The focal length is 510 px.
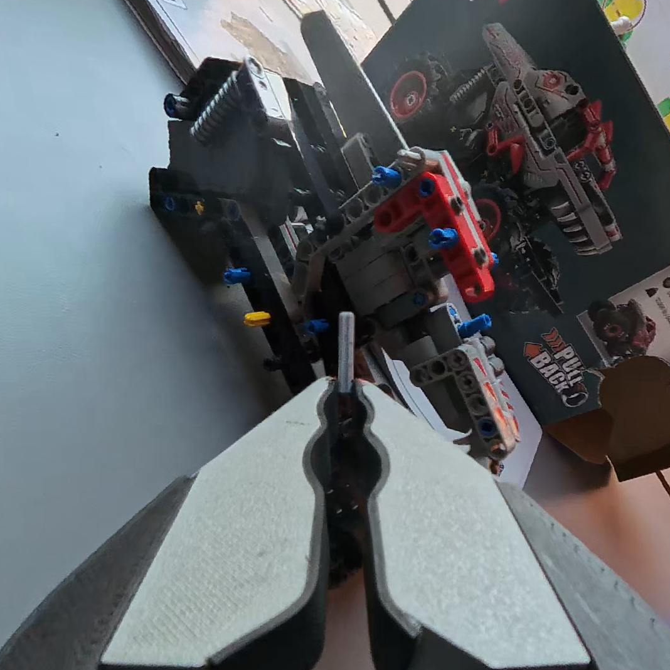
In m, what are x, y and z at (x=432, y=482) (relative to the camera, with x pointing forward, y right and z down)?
(0.091, 0.019, 0.029)

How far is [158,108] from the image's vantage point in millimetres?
240

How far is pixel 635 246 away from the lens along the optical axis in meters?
0.295

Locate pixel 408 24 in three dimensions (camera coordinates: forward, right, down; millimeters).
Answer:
(326, 43, -168)

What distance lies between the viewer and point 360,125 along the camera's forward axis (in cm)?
19.0

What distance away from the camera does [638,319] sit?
30.3cm

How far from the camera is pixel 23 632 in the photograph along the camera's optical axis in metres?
0.062

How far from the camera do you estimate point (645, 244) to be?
293mm

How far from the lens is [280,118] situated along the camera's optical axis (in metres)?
0.169

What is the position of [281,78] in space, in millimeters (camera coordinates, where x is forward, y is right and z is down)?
(189, -17, -81)

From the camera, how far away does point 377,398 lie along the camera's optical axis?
121mm

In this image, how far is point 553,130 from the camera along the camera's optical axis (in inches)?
11.87
